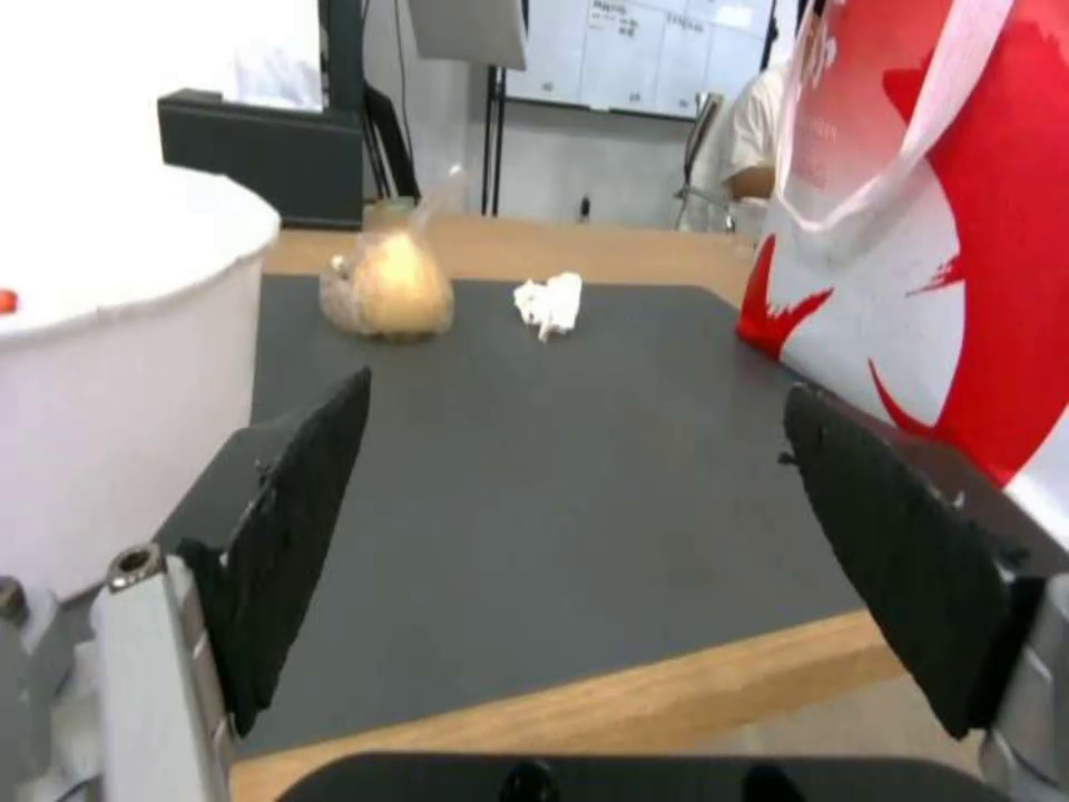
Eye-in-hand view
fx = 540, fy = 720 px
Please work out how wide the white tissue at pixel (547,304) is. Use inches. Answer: 2.2
